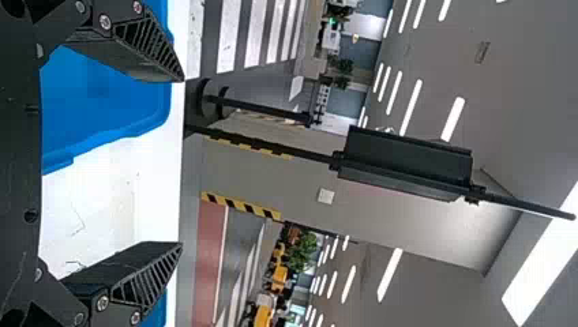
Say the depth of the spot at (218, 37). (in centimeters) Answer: About 242.2 cm
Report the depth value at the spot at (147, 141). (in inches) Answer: About 19.9 in
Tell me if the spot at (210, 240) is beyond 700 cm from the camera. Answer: No
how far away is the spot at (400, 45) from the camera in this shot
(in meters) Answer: About 9.176 m
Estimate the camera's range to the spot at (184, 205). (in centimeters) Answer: About 257.2 cm
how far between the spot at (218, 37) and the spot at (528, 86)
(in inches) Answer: About 110.7 in
